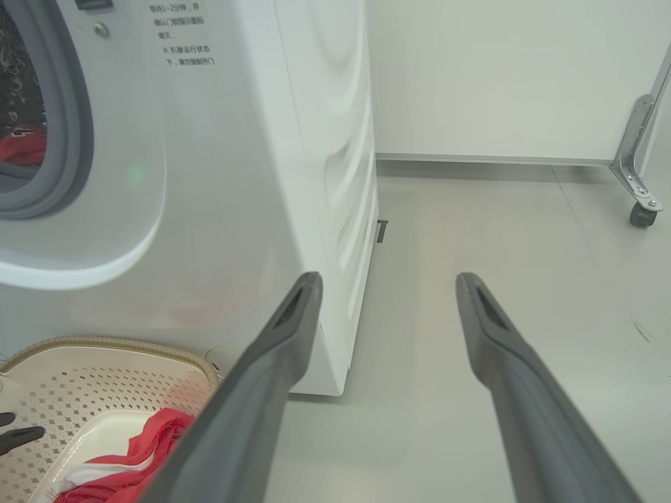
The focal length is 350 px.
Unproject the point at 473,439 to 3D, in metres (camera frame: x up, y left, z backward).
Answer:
(-0.240, -0.174, -0.396)

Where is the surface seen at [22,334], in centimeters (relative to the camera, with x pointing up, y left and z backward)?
(-11.1, 41.6, -47.3)

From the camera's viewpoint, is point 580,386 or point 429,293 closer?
point 580,386

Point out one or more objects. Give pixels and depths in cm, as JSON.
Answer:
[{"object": "washing machine", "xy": [242, 175], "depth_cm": 25.5}, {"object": "black text sticker", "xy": [183, 35], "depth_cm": 20.5}, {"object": "grey gasket", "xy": [71, 140], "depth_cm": 28.2}]

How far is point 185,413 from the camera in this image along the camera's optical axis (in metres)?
0.466

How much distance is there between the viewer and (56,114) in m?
0.270

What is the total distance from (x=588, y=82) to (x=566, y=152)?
0.154 meters

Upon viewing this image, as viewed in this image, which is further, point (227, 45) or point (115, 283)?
point (115, 283)

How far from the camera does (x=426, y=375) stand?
480 millimetres

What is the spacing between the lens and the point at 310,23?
30.6cm

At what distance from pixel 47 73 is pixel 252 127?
0.148 metres

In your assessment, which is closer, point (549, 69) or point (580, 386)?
point (580, 386)

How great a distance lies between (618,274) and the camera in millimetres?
568

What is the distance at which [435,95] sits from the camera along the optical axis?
770 mm

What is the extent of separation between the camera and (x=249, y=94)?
219 millimetres

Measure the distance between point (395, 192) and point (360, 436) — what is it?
0.644 metres

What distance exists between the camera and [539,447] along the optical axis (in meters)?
0.054

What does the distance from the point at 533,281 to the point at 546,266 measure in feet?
0.187
